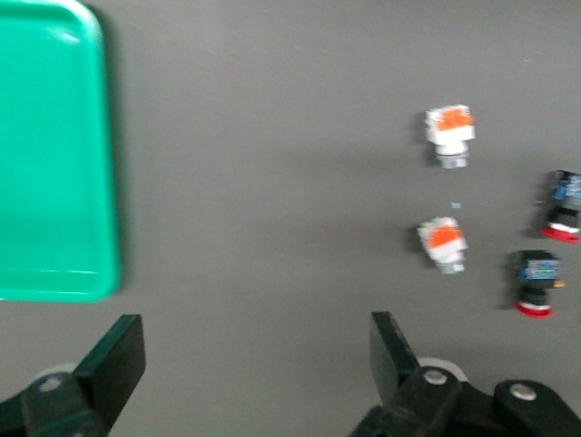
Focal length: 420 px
In this picture, the white buttons is positioned, with respect to the green tray at (10,135), to the right.
Considering only the image's vertical axis, the way the white buttons lies from the green tray at (10,135) is down.
